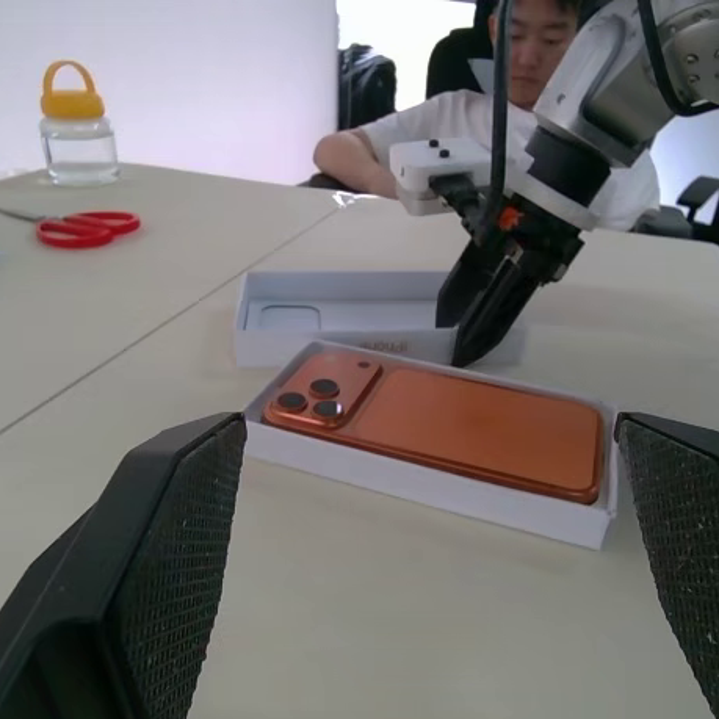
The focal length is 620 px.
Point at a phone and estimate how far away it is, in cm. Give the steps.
Pixel: (508, 437)
Endpoints: (284, 383), (602, 458)
Apparent size = √((602 - 284)² + (458 - 383)²) = 327 px
Physical size ≈ 15.5 cm
Distance from the camera = focal length × physical size / apparent size = 620 × 15.5 / 327 = 29.4 cm
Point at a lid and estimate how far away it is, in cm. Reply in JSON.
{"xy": [66, 102], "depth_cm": 66.2}
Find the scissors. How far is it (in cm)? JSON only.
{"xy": [80, 231], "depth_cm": 54.2}
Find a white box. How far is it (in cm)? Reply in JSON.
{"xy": [542, 516], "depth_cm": 25.2}
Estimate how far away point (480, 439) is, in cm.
28.1
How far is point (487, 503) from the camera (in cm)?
25.9
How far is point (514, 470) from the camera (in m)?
0.262
